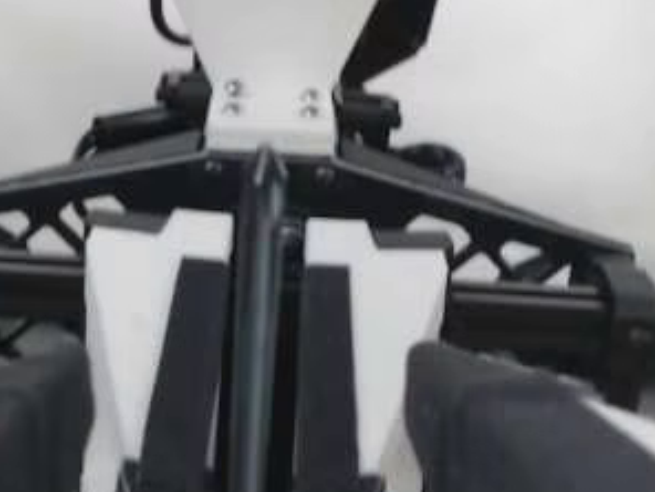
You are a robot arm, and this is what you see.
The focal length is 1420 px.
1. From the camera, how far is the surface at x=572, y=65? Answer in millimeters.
about 892 millimeters
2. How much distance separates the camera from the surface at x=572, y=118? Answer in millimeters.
about 904 millimeters
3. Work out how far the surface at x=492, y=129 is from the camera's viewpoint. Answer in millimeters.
about 921 millimeters
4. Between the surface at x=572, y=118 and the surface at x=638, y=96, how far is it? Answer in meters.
about 0.043 meters
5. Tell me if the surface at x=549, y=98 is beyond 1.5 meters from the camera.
no
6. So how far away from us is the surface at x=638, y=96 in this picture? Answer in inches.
about 34.9 inches
